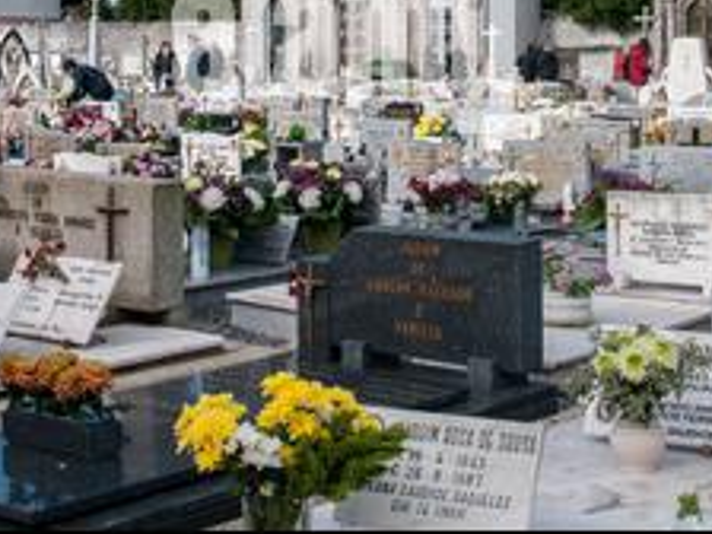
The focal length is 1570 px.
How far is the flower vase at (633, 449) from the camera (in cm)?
741.4
